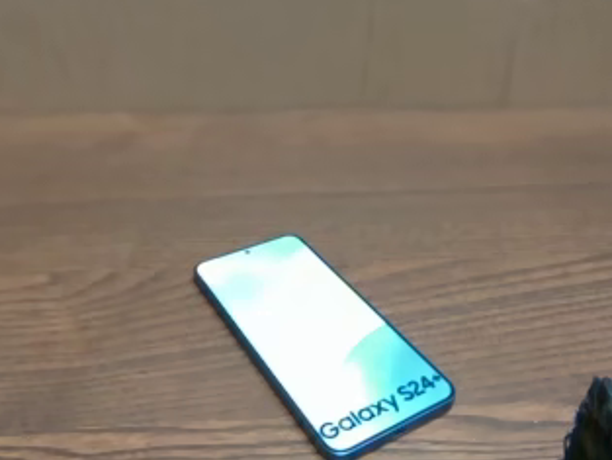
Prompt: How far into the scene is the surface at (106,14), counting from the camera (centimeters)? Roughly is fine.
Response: about 53 cm

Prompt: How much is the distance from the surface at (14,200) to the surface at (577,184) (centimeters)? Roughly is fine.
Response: about 43 cm

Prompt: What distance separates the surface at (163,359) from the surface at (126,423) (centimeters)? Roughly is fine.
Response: about 4 cm

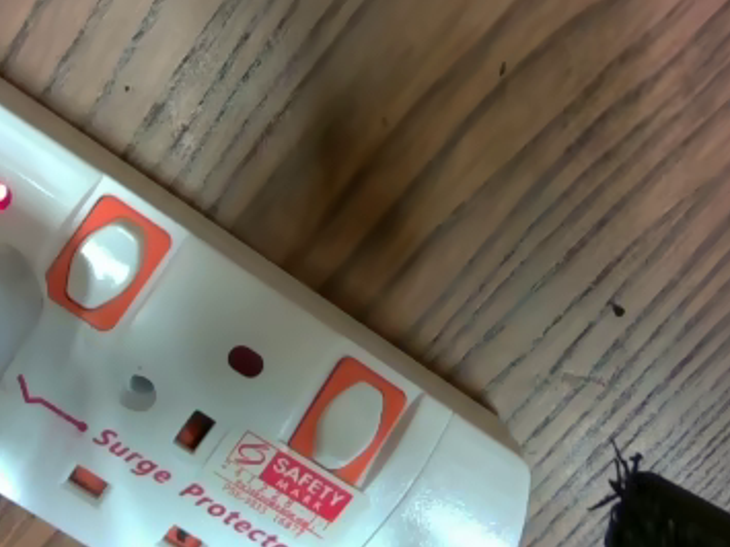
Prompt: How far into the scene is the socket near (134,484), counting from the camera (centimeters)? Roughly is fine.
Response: about 13 cm

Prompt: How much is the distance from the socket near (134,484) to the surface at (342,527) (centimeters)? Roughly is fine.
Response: about 4 cm

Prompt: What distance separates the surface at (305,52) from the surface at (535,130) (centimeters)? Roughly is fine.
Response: about 5 cm

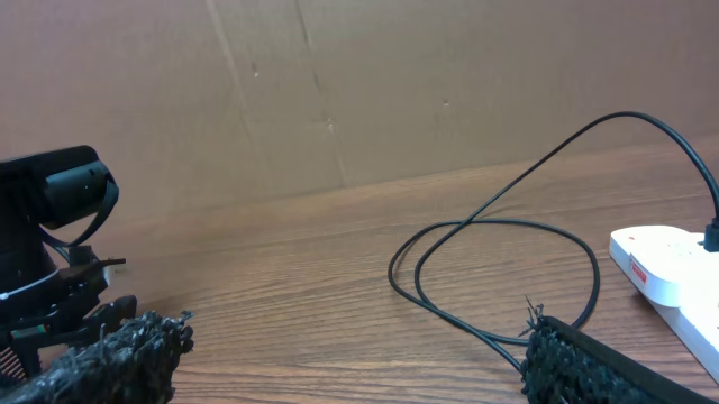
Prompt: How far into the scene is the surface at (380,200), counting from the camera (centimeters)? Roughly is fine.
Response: about 57 cm

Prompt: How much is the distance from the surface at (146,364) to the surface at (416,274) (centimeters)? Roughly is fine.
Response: about 34 cm

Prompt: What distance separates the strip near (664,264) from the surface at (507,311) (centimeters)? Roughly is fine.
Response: about 12 cm

